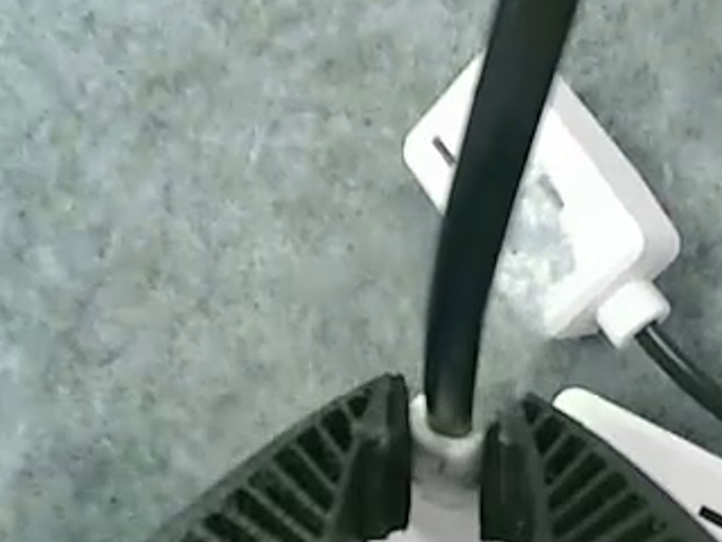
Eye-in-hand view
point [675, 470] camera range: 6.0 inches
point [95, 400] depth estimate: 8.3 inches
point [292, 102] depth value: 8.8 inches
point [348, 339] range from camera: 7.9 inches
farther one between point [57, 55] and point [576, 195]: Point [57, 55]
depth reading for point [208, 224]: 8.6 inches
